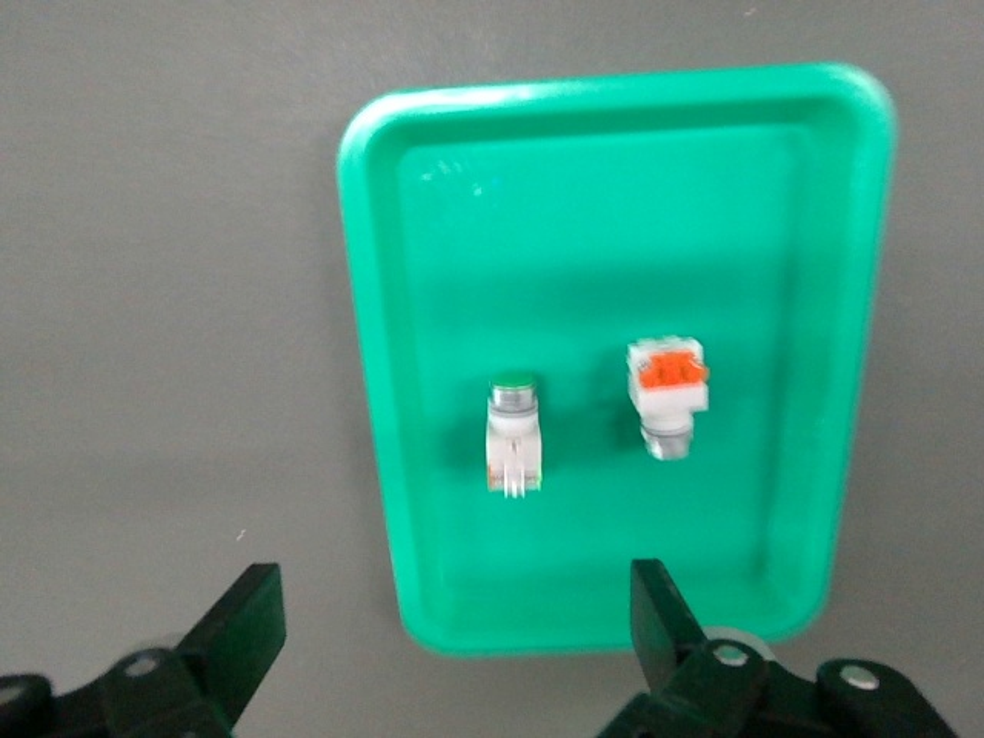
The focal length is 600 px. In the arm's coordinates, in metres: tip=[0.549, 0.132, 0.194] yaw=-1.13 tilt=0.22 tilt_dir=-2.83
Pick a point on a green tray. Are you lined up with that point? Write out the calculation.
Green tray: pixel (538, 226)
Spot straight below the gripper: (487, 386)
Error right in the image ≈ 0.031 m
Error up in the image ≈ 0.088 m
Image right, in the arm's axes = (cos(yaw), sin(yaw)) = (cos(-1.13), sin(-1.13)) = (0.427, -0.904)
Image up, in the arm's axes = (-sin(yaw), cos(yaw)) = (0.904, 0.427)
Move = error right · image right + error up · image up = 0.031 · (0.427, -0.904) + 0.088 · (0.904, 0.427) = (0.093, 0.010) m
New position = tip + move = (0.549, 0.132) + (0.093, 0.010) = (0.642, 0.142) m
Length of the move = √(0.093² + 0.010²) = 0.094 m
Lined up (within 0.02 m)? 0.094 ≥ 0.02, so no
